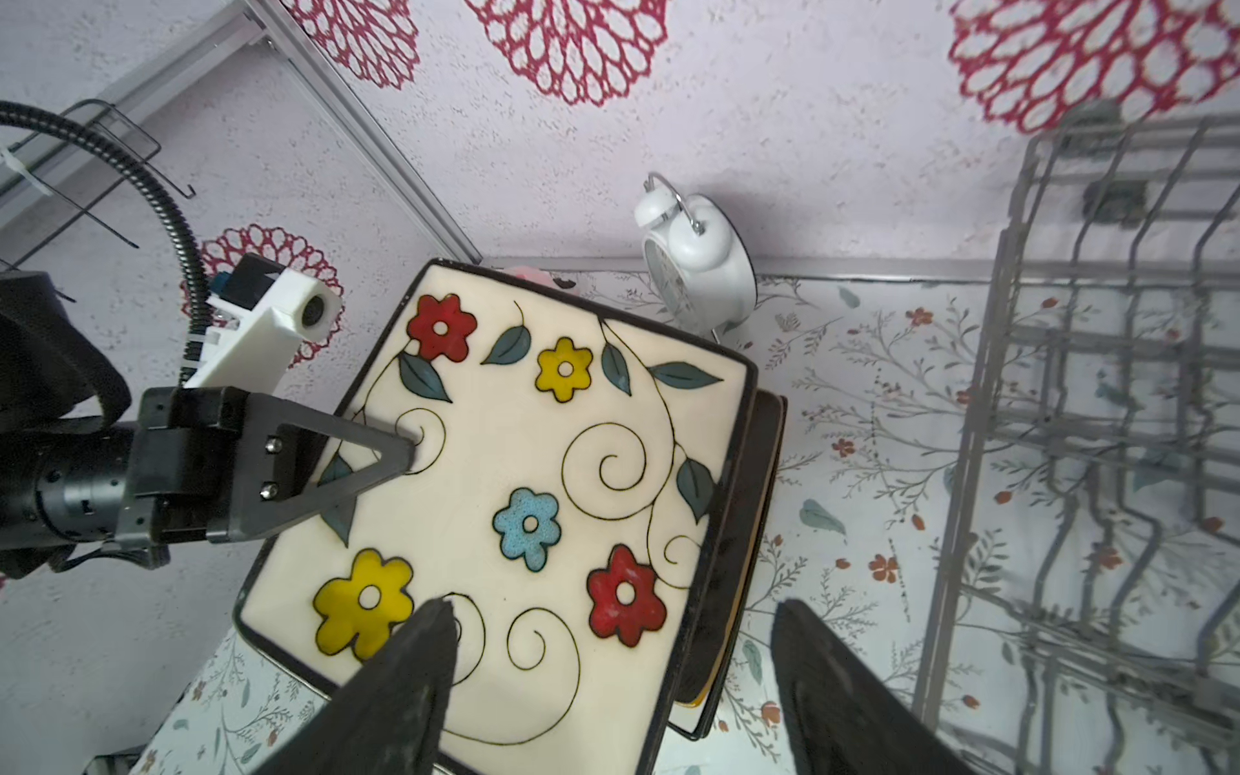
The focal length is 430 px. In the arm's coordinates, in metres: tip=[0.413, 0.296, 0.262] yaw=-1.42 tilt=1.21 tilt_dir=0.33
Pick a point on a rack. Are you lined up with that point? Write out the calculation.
Rack: pixel (1091, 617)
Spot straight below the gripper: (784, 713)
Offset right in the image ~ 0.166 m
Offset up in the image ~ 0.031 m
Image right, in the arm's axes = (cos(yaw), sin(yaw)) = (cos(-1.42), sin(-1.42)) = (0.150, -0.989)
Image up, in the arm's axes = (-sin(yaw), cos(yaw)) = (0.989, 0.150)
Move = offset right * image right + offset up * image up = 0.166 * (0.150, -0.989) + 0.031 * (0.989, 0.150) = (0.056, -0.160) m
Target = tip + move = (0.413, 0.296) + (0.056, -0.160) = (0.469, 0.136) m
Distance to move = sqrt(0.056**2 + (-0.160)**2) = 0.170 m
Lined up (within 0.02 m)? 0.170 >= 0.02, so no
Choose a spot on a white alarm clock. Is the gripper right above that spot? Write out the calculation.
White alarm clock: pixel (699, 265)
Spot straight below the gripper: (784, 713)
Offset right in the image ~ 0.020 m (measured in the arm's xy plane; from this camera angle, the point appears left of the landing spot)
Offset up in the image ~ 0.259 m
Image right, in the arm's axes = (cos(yaw), sin(yaw)) = (cos(-1.42), sin(-1.42)) = (0.150, -0.989)
Image up, in the arm's axes = (-sin(yaw), cos(yaw)) = (0.989, 0.150)
Move = offset right * image right + offset up * image up = 0.020 * (0.150, -0.989) + 0.259 * (0.989, 0.150) = (0.259, 0.019) m
Target = tip + move = (0.413, 0.296) + (0.259, 0.019) = (0.672, 0.315) m
Distance to move = sqrt(0.259**2 + 0.019**2) = 0.260 m
Lined up (within 0.02 m)? 0.260 >= 0.02, so no
